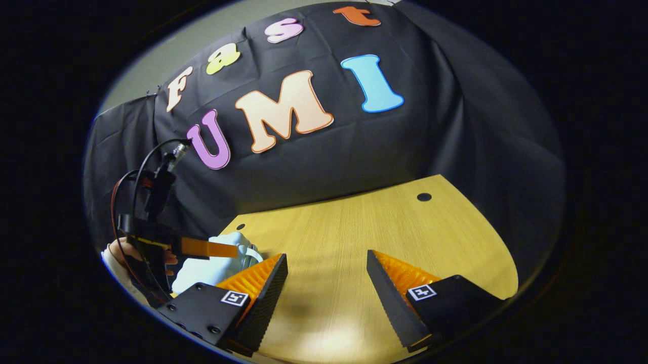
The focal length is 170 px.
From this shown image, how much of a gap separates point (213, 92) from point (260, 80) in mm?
280

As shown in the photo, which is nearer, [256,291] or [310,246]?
[256,291]

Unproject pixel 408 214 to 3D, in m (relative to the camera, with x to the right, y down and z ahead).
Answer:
(0.280, 0.100, 0.479)

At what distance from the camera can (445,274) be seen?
232 millimetres

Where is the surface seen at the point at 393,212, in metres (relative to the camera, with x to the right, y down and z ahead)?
(0.238, 0.097, 0.520)

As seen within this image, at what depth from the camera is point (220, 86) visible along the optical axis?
0.531 meters

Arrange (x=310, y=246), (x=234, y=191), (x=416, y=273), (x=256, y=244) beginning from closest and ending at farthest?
(x=416, y=273), (x=310, y=246), (x=256, y=244), (x=234, y=191)

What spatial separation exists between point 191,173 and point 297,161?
69.9 centimetres

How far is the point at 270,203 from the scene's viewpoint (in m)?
0.779

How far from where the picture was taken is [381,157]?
2.032 ft

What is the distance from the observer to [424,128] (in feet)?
1.791

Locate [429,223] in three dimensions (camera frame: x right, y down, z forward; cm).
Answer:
(31.7, 12.2, 40.4)

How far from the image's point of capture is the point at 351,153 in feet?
2.056

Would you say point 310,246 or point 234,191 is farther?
point 234,191

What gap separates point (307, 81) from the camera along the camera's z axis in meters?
0.528

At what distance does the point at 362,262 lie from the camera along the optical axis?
0.371 metres

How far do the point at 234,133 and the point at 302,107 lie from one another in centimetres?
34.3

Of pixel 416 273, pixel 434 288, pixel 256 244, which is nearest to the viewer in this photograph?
pixel 434 288

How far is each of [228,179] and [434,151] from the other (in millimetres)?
1008

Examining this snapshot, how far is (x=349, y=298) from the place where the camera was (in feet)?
0.921

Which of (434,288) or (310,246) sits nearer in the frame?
(434,288)

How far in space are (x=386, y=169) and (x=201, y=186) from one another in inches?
39.02

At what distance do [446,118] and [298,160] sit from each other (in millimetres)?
720
